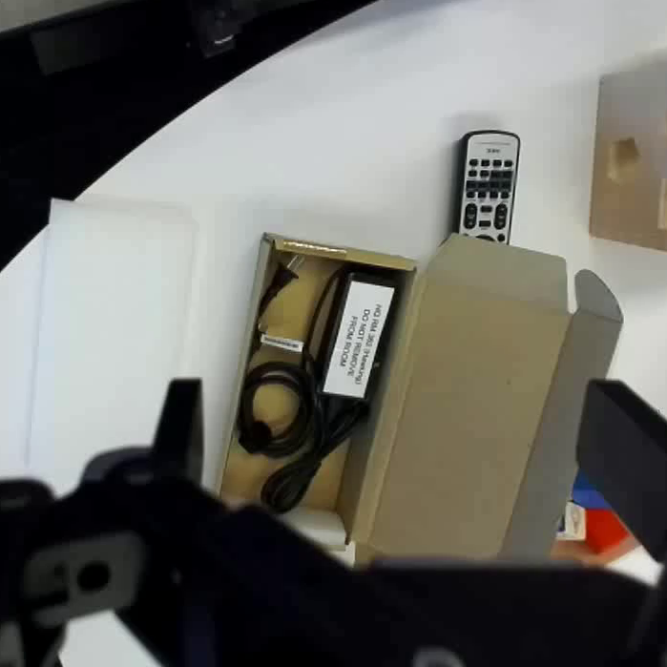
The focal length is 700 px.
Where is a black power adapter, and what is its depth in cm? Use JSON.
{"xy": [358, 339], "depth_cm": 58.9}
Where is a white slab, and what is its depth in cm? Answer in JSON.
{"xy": [114, 332], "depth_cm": 58.5}
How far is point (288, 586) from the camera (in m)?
0.083
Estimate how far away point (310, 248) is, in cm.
55.6
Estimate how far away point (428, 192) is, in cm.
60.3
